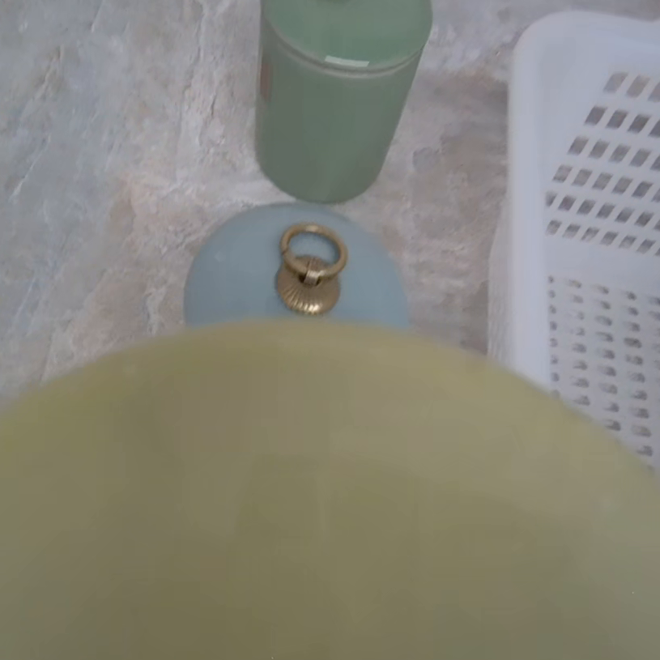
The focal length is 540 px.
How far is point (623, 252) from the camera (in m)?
0.275
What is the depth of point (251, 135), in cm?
32.2
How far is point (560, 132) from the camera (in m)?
0.230
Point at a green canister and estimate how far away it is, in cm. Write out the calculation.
Pixel: (343, 1)
Endpoints: (259, 69), (413, 76)
Size in the image = √((413 − 259)² + (76 − 69)²) = 154 px
Real size ≈ 7.1 cm
Depth = focal length × real size ÷ size in the image = 540 × 7.1 ÷ 154 = 24.9 cm
